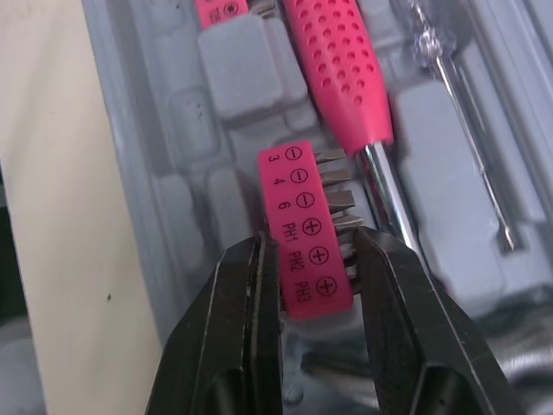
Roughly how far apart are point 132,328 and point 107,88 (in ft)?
0.246

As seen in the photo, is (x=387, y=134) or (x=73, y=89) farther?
(x=73, y=89)

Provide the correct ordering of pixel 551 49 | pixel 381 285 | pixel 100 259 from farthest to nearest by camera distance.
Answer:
pixel 100 259, pixel 551 49, pixel 381 285

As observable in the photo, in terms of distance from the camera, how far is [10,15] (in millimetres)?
141

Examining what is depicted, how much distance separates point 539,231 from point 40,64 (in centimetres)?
16.9

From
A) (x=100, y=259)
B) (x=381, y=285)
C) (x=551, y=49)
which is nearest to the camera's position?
(x=381, y=285)

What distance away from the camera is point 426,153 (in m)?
0.100

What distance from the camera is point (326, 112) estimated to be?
0.363 ft

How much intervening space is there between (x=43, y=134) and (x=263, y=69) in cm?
8.1

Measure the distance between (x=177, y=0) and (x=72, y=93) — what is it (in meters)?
0.049

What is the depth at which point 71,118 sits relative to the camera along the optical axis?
0.130 metres

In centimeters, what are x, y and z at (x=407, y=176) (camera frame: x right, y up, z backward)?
(3.5, 0.8, -10.0)

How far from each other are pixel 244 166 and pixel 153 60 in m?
0.050

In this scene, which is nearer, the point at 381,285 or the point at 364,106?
the point at 381,285

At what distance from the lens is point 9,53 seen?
13.8cm

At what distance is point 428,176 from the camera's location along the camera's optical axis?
3.89 inches

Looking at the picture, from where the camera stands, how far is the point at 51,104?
0.435ft

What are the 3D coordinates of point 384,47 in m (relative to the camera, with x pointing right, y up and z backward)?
(0.034, 0.050, -0.115)

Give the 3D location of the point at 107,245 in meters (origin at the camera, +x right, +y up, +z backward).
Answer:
(-0.053, -0.012, -0.120)

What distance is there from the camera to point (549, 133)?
9.2 cm

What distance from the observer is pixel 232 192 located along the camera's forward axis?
111mm
